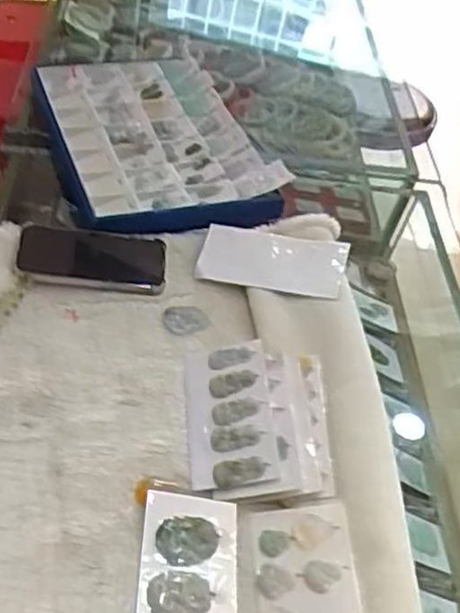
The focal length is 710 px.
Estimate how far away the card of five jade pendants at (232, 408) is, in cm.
65.6
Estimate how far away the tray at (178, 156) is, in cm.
92.8
